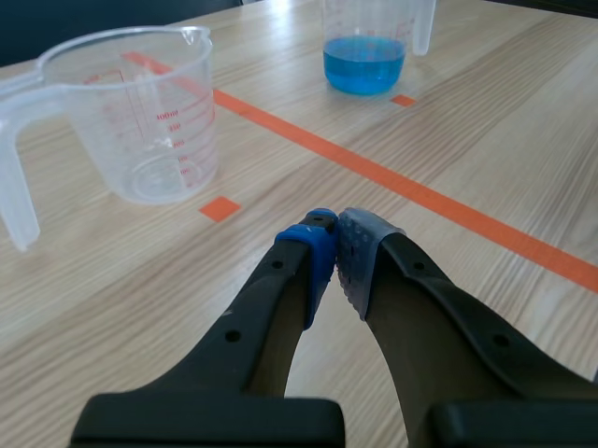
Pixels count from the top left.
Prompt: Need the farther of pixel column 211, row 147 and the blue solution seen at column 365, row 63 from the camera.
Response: The blue solution seen at column 365, row 63

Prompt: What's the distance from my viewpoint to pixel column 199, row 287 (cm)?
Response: ~19.2 centimeters

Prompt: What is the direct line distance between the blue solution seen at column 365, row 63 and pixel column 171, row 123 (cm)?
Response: ~20.6 centimeters

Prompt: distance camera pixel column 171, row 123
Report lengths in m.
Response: ~0.197 meters

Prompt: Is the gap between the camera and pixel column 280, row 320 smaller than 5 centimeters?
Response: Nope

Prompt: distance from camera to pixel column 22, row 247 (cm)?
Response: ~19.9 centimeters

